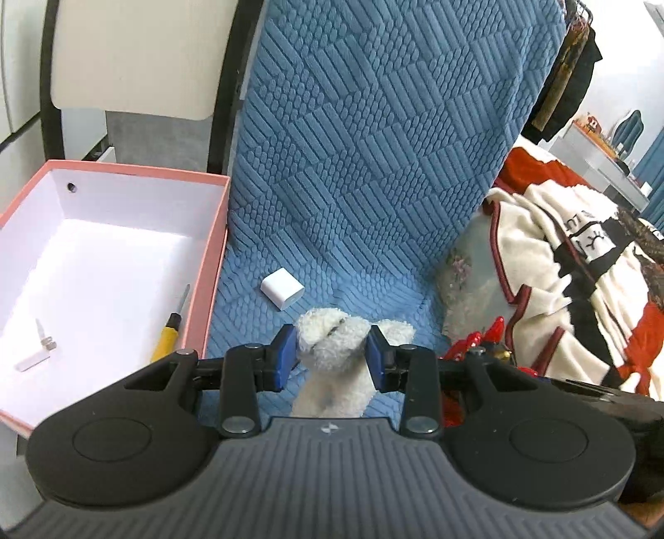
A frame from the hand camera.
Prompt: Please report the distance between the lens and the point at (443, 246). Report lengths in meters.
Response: 0.493 meters

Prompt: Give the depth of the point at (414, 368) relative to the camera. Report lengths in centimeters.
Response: 8.9 centimeters

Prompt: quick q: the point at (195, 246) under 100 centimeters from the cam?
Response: yes

